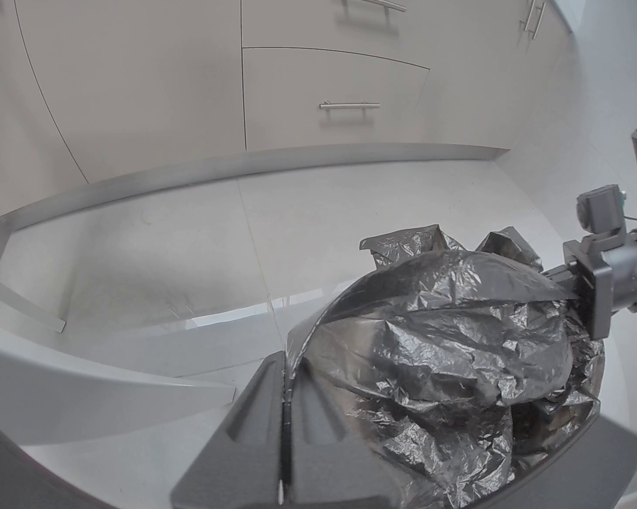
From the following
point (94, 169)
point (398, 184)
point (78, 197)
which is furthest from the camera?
point (398, 184)

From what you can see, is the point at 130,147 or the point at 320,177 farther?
the point at 320,177

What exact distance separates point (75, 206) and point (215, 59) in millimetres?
553

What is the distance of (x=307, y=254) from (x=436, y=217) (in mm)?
416

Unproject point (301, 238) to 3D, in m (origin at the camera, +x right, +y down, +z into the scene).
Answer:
(-0.038, -0.036, 0.501)

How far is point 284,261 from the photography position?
46.1cm

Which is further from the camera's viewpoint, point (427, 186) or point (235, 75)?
point (427, 186)

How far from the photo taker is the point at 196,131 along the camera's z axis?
376mm

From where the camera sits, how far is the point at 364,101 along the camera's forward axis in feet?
1.534

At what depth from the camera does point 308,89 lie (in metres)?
0.398

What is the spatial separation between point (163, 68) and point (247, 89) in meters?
0.160

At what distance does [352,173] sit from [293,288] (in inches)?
16.64

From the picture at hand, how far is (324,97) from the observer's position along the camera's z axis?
0.425 meters

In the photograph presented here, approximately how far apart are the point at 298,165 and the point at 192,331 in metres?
0.515

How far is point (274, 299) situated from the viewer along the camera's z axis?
1.352 feet

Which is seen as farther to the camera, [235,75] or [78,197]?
[78,197]

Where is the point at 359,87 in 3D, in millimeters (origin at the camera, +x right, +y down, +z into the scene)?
(103, -370, 430)

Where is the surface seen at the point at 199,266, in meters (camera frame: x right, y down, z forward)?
(-0.239, 0.027, 0.416)

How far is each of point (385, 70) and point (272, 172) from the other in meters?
0.395

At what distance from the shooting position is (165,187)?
0.507m

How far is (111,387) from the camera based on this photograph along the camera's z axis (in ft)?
0.188

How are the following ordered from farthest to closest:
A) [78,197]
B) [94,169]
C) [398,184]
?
[398,184], [78,197], [94,169]

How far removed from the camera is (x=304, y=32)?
0.966 feet
